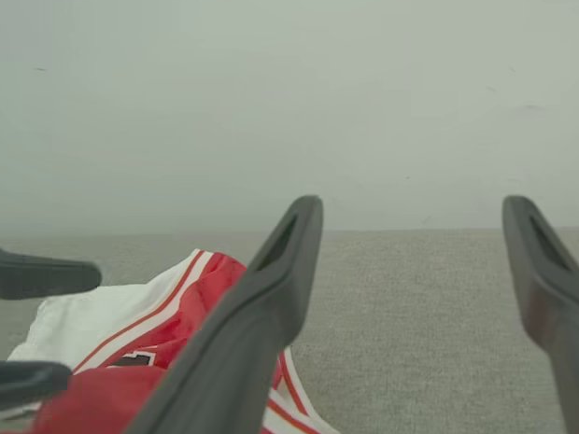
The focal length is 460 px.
lens-to-white wall located at <412, 21> distance ... 508 millimeters
point-to-point distance the white wall located at <412, 21>–the spot at <390, 109> ... 112 millimeters
depth to the spot at <413, 360> ... 277 millimeters
dist the spot at <460, 55> to the spot at <190, 203> ... 436 millimeters
the spot at <97, 50> z-depth ... 650 millimeters
nearer item, the spot at <389, 290> vs the spot at <190, 203> ... the spot at <389, 290>
distance from the spot at <97, 50> to the spot at <413, 360> ... 579 millimeters
